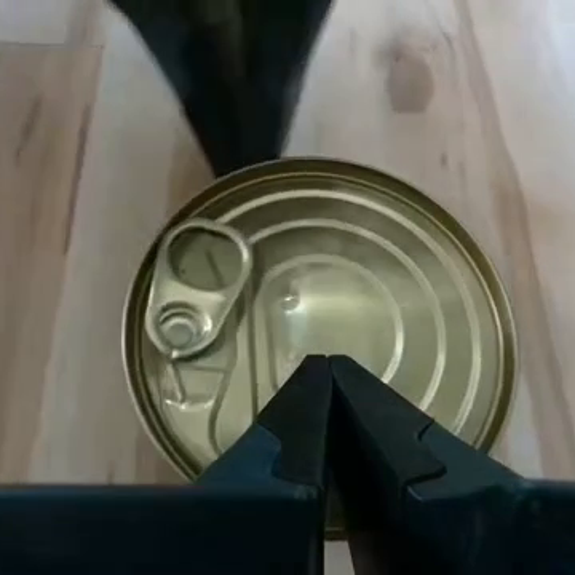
the silver pull-tab tin @ (x=187, y=309) alignment move from the gripper's centerline - left 3.1 cm, then up 1.3 cm
finger alignment to the gold-lidded tin @ (x=374, y=288) - right 1.2 cm, then up 1.3 cm
remaining stroke from the jaw tips to the silver pull-tab tin @ (x=187, y=309) - 0.9 cm
the gold-lidded tin @ (x=374, y=288) camera depth - 12.7 cm
